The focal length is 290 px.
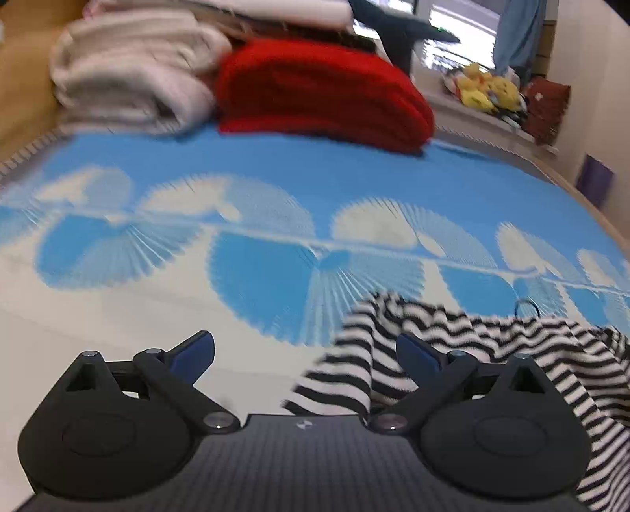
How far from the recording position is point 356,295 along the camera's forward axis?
319mm

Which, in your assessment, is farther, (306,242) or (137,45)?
(137,45)

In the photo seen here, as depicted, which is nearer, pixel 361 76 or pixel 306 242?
pixel 306 242

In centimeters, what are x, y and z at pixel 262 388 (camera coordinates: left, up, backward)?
(3.8, -10.5, -22.3)

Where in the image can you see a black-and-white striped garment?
[492, 355]

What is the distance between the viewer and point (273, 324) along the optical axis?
0.900 ft

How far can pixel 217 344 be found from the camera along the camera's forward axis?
249 millimetres

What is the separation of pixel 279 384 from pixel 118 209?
361 mm

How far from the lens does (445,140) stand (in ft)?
3.02

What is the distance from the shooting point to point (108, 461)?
0.121 ft

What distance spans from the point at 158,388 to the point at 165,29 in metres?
0.84

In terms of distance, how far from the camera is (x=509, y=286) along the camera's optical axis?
0.37 m

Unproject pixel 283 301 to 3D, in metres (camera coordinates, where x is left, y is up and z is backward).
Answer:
(0.026, -0.041, -0.298)

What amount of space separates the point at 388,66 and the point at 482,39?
5.378 ft

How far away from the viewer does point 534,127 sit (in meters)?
1.02

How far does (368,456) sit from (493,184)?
862mm

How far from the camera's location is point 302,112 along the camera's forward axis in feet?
2.11

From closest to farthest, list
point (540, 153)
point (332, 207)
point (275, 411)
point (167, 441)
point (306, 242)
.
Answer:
point (167, 441)
point (275, 411)
point (306, 242)
point (332, 207)
point (540, 153)
